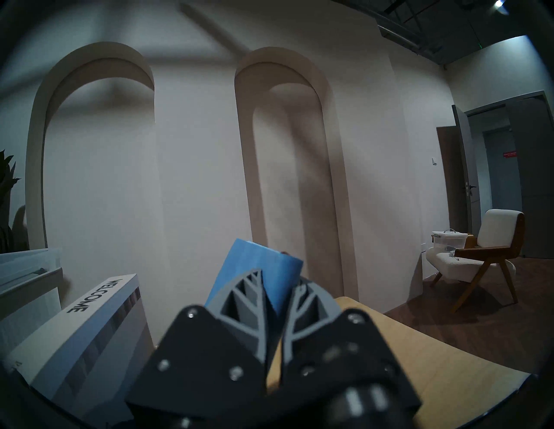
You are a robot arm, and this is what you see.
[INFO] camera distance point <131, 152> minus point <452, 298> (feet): -1.4
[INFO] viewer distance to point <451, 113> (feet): 8.7
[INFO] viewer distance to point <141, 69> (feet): 4.1
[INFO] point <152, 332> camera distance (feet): 4.0
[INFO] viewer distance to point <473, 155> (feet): 7.9
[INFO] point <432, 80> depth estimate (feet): 8.3
